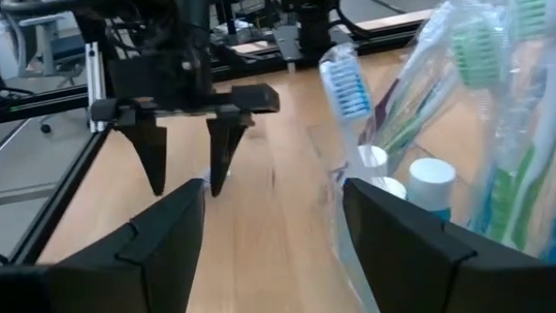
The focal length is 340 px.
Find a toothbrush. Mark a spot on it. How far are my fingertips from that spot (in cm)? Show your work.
Where the fingertips would meet: at (279, 193), depth ≈ 10.9 cm
Toothbrush: at (346, 88), depth ≈ 14.7 cm
Ahead = object depth − fingertip depth = 14.7 − 10.9 = 3.8 cm
Right of the fingertips ≈ 3.3 cm
Down from the fingertips ≈ -3.9 cm
Distance = √(ahead² + right² + down²) = √(3.8² + 3.3² + (-3.9)²) = 6.4 cm
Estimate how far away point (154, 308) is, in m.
0.063
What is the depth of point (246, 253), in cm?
27.2
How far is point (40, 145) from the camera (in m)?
2.372
